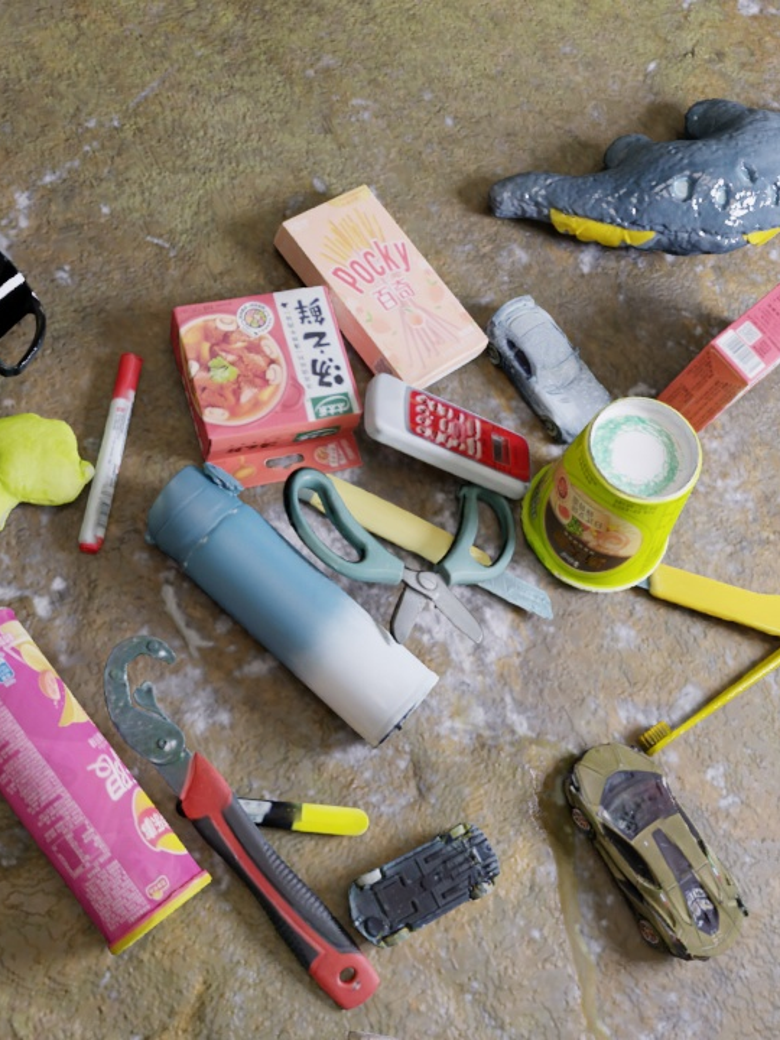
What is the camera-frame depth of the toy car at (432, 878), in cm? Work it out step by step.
Edge pixels: (352, 923), (493, 849)
Real size parallel to the image plane ≈ 10.3 cm
Size in the image = sqrt((493 - 352)^2 + (923 - 849)^2) = 159 px
Focal length ≈ 1330 px
Distance = focal length * real size / size in the image = 1330 * 10.3 / 159 = 86.2 cm
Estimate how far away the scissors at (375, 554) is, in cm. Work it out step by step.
Edge pixels: (291, 525), (513, 525)
Real size parallel to the image plane ≈ 15.3 cm
Size in the image = 513 - 291 = 222 px
Distance = focal length * real size / size in the image = 1330 * 15.3 / 222 = 91.7 cm
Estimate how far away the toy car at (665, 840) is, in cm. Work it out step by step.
Edge pixels: (592, 747), (716, 956)
Real size parallel to the image plane ≈ 16.4 cm
Size in the image = sqrt((716 - 592)^2 + (956 - 747)^2) = 243 px
Distance = focal length * real size / size in the image = 1330 * 16.4 / 243 = 89.8 cm
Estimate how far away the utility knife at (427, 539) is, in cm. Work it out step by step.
Edge pixels: (308, 494), (552, 613)
Real size parallel to the image plane ≈ 19.2 cm
Size in the image = sqrt((552 - 308)^2 + (613 - 494)^2) = 271 px
Distance = focal length * real size / size in the image = 1330 * 19.2 / 271 = 94.2 cm
